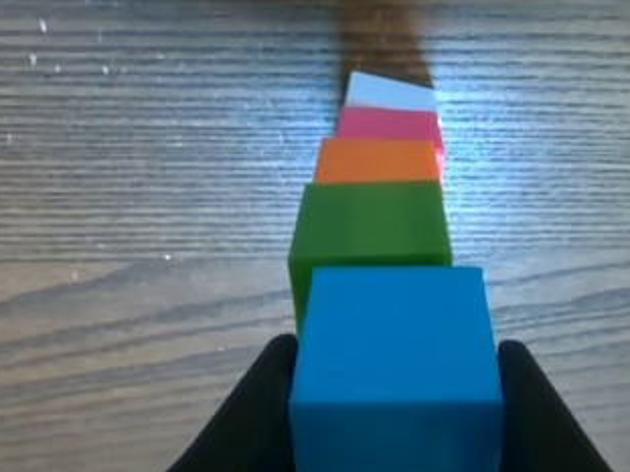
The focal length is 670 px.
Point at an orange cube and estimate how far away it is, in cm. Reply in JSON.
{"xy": [357, 161], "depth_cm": 13.0}
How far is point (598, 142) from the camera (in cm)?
20.9
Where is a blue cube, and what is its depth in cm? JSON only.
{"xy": [398, 398], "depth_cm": 7.8}
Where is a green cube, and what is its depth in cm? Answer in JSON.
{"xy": [371, 223], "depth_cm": 10.9}
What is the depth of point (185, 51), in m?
0.192
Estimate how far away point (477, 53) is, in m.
0.196
